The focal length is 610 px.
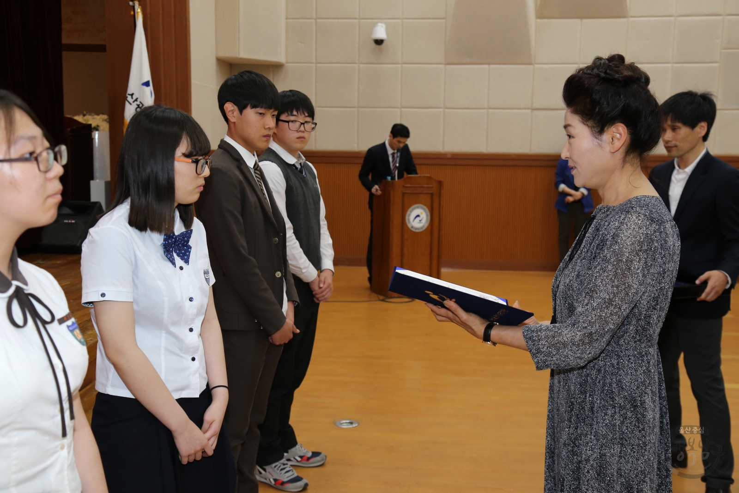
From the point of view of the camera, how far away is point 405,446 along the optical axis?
281 cm

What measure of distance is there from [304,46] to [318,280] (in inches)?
206

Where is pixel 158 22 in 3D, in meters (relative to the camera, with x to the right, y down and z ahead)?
(-1.91, -2.03, 5.50)

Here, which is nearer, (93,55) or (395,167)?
(395,167)

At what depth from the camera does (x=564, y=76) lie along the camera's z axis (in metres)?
6.95

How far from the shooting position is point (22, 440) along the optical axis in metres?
0.91

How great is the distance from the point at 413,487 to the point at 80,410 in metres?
1.69

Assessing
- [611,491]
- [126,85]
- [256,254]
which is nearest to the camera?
[611,491]

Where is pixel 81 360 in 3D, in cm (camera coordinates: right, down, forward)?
(-48, 19, 101)

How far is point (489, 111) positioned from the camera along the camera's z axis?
279 inches

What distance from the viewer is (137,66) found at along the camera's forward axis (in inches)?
203

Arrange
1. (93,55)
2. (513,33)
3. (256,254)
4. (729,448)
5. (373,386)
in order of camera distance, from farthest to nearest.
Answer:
(93,55), (513,33), (373,386), (729,448), (256,254)

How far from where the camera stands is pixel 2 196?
2.99 ft

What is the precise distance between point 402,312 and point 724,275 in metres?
3.12

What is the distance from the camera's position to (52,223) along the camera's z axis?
5441 millimetres

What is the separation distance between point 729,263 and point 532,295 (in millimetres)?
3599

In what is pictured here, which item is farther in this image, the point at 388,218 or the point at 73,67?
the point at 73,67

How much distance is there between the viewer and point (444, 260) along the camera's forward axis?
289 inches

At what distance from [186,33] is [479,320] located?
5.21 metres

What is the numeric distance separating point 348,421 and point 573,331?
6.35ft

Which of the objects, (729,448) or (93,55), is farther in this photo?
(93,55)

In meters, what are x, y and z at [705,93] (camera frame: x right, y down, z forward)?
(1.41, -0.64, 2.54)

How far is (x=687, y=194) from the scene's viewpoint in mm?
2479
